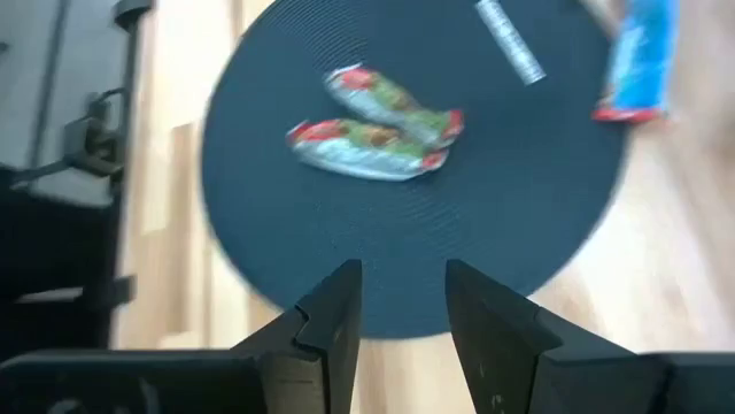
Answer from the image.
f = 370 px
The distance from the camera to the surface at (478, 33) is 32.4 centimetres.
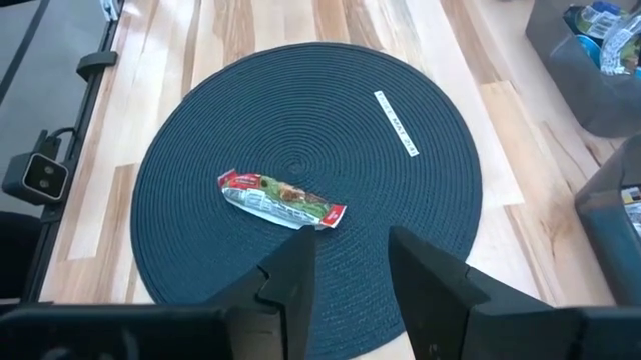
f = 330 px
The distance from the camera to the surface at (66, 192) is 37.9 centimetres.
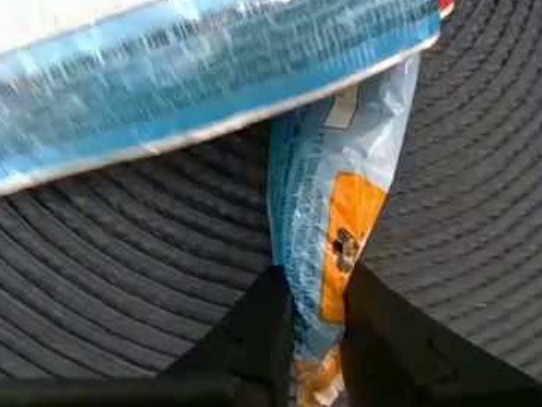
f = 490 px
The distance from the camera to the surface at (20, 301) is 11.3 centimetres.
